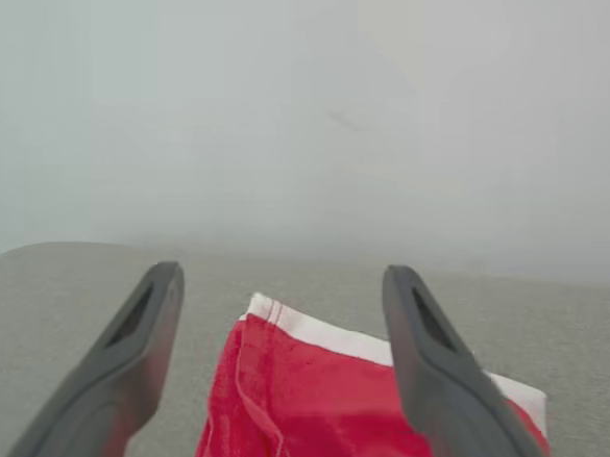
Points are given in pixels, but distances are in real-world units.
Give an estimate of the distance between point x=210, y=292 and point x=212, y=347.
Answer:
~7.1 centimeters
Is point x=526, y=329 nearer to the point the photo was taken from than point x=210, y=292? Answer yes or no.
Answer:
Yes
Of point x=208, y=290 and point x=212, y=347, is the latter farther from the camera? Answer yes or no.
Answer:
No
Distance, point x=208, y=290 to point x=526, y=329?
Answer:
~24.5 centimeters
Estimate how far from the lens point x=578, y=323 is.
Answer:
~32.7 centimeters
What is the depth value of point x=430, y=379?
Answer:
~8.3 centimeters
If you measured straight from point x=578, y=323 to point x=202, y=333 with a ruler, what would you get?
Answer:
~25.5 centimeters
What's the depth of point x=202, y=333 in this frame?
Answer:
~38.7 centimeters
